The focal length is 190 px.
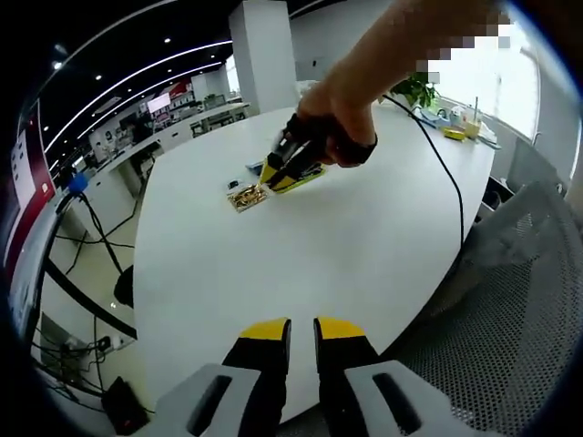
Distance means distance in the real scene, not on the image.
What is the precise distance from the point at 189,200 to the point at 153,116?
5.003 m

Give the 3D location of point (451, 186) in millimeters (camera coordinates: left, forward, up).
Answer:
(-325, 312, 95)

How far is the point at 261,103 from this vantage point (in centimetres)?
227.3

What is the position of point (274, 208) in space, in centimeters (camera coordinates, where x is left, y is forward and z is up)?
(4.1, 30.7, 3.6)

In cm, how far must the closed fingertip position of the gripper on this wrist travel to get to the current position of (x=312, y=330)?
6.4

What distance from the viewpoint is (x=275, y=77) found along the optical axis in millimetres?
2105

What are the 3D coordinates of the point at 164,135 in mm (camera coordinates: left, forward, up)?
(1620, 1660, 1136)

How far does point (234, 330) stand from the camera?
0.170 m

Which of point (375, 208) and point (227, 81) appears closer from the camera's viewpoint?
point (375, 208)

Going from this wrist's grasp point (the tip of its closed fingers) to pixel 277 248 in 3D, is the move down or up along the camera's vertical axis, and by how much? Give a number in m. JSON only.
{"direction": "up", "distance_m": 0.028}

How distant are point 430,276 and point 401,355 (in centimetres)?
10.2

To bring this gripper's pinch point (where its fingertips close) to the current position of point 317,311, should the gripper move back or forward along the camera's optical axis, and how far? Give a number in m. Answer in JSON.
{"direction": "forward", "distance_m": 0.056}

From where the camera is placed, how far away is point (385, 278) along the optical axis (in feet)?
0.644

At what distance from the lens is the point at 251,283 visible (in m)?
0.211

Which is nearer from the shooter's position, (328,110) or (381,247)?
(328,110)

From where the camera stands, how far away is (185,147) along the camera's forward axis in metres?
0.753

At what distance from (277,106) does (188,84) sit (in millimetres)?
4156

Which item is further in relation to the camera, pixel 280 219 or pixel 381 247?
pixel 280 219

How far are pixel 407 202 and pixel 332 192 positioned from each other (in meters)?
0.131

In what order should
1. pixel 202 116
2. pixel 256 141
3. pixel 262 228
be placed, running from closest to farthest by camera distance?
pixel 262 228, pixel 256 141, pixel 202 116

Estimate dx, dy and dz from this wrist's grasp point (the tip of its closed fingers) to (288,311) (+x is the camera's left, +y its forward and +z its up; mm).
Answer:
(10, 59, -32)

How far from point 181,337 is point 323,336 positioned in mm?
179

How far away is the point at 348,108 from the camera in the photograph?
0.532 ft

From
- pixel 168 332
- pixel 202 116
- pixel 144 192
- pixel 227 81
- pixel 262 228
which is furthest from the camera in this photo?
pixel 227 81

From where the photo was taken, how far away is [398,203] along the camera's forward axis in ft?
0.936

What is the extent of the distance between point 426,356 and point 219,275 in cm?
25.1

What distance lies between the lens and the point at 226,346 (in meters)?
0.158
